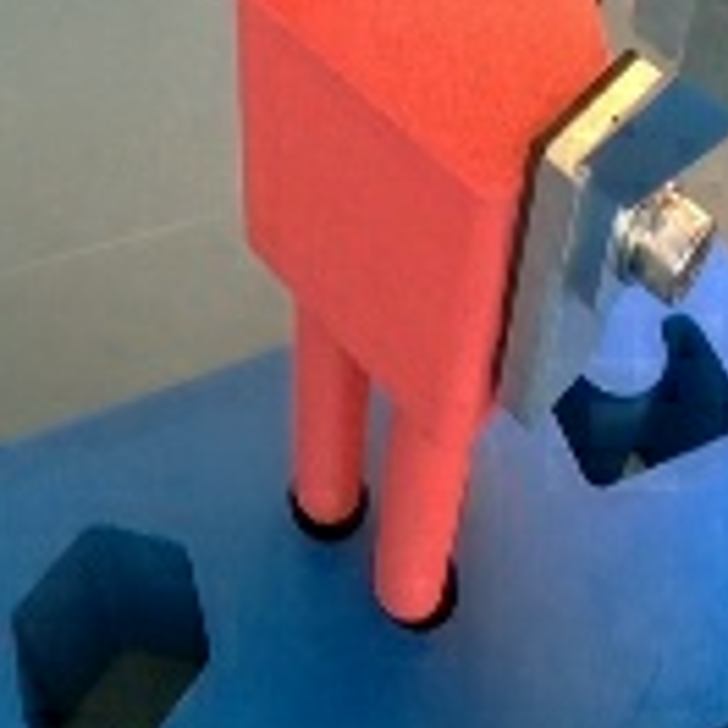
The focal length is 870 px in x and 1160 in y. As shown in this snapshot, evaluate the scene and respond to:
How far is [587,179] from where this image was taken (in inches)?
4.19

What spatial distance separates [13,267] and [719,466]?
0.23 meters

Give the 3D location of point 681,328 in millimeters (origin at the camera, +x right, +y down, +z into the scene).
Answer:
(89, -7, 245)

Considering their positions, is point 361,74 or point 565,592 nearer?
point 361,74

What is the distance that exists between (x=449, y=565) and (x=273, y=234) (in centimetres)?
8.2

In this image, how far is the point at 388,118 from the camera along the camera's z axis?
120mm

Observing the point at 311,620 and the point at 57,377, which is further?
the point at 57,377

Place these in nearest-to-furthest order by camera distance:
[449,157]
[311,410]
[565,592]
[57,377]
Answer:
[449,157] → [311,410] → [565,592] → [57,377]

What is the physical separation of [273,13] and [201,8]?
274 mm

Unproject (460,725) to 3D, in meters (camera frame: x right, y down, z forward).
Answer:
(0.020, 0.057, 0.181)

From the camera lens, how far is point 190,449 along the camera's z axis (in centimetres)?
21.0

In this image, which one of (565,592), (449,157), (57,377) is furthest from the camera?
(57,377)

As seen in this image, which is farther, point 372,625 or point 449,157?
point 372,625

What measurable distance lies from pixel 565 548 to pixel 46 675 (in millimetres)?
126

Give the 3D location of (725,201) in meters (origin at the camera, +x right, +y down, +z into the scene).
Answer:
(0.143, -0.048, 0.343)

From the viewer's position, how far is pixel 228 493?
0.671 ft

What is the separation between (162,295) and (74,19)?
0.432 feet

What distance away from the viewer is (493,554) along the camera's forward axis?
201mm

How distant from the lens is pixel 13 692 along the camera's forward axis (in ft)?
0.58

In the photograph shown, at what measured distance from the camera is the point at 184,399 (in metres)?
0.22

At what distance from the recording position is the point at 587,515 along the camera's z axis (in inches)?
8.20

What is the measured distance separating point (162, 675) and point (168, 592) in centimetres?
2.6

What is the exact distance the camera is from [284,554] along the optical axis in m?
0.20
